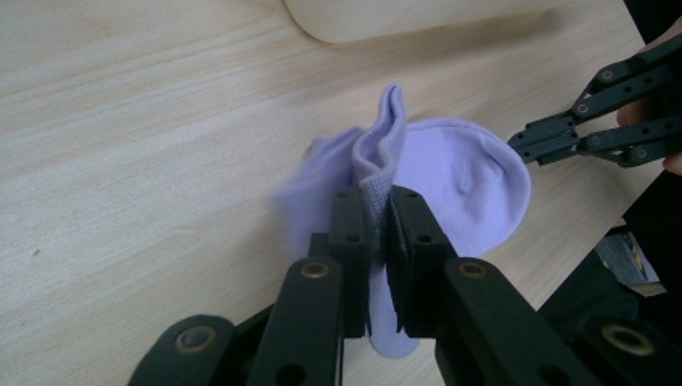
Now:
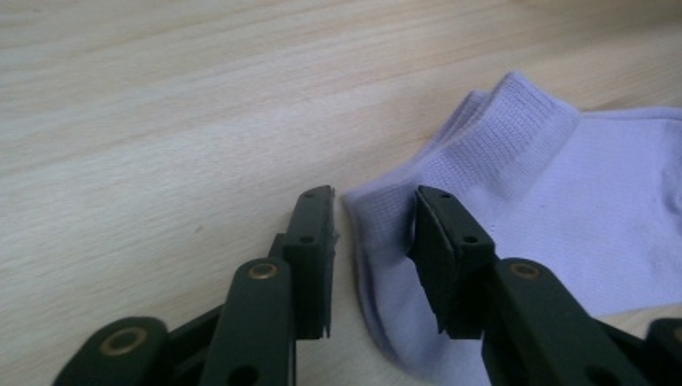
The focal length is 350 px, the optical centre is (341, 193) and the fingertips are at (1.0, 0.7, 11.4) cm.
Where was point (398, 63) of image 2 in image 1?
[215, 105]
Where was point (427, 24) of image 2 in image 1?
[241, 72]
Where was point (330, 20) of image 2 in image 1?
[152, 76]
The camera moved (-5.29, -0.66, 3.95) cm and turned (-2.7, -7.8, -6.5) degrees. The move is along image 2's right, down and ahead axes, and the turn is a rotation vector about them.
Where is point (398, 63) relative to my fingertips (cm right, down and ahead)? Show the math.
Same point in image 1: (215, 105)
Lens distortion: small
Corrected for the turn = (215, 105) rotated by (2.7, 7.8, 6.5) degrees = (276, 80)
Parallax in x = 276 - 398 = -122 px
Pixels from centre = 276 - 341 = -65 px
Depth = (focal length * move right - pixels from centre * move ahead) / parallax = (350 * (-5.29) - (-65) * 3.95) / (-122) = (-1851.5 - (-256.75)) / (-122) = -1594.75 / (-122) = 13.1 cm
Right of the camera = (x - centre x) * depth / focal length = (398 - 341) * 13.1 / 350 = 2.1 cm
Down from the camera = (y - centre y) * depth / focal length = (63 - 193) * 13.1 / 350 = -4.9 cm
Offset = (right, down, depth) - fingertips = (2.1, -4.9, 13.1) - (1.0, 0.7, 11.4) = (1.1, -5.6, 1.7) cm
Between the fingers? no
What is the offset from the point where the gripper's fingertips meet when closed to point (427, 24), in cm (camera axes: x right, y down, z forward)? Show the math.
Same point in image 1: (241, 72)
Lens distortion: small
Corrected for the turn = (241, 72) rotated by (2.7, 7.8, 6.5) degrees = (304, 49)
Parallax in x = 304 - 427 = -123 px
Pixels from centre = 304 - 341 = -37 px
Depth = (focal length * move right - pixels from centre * move ahead) / parallax = (350 * (-5.29) - (-37) * 3.95) / (-123) = (-1851.5 - (-146.15)) / (-123) = -1705.35 / (-123) = 13.9 cm
Right of the camera = (x - centre x) * depth / focal length = (427 - 341) * 13.9 / 350 = 3.4 cm
Down from the camera = (y - centre y) * depth / focal length = (24 - 193) * 13.9 / 350 = -6.7 cm
Offset = (right, down, depth) - fingertips = (3.4, -6.7, 13.9) - (1.0, 0.7, 11.4) = (2.4, -7.4, 2.5) cm
Between the fingers? no
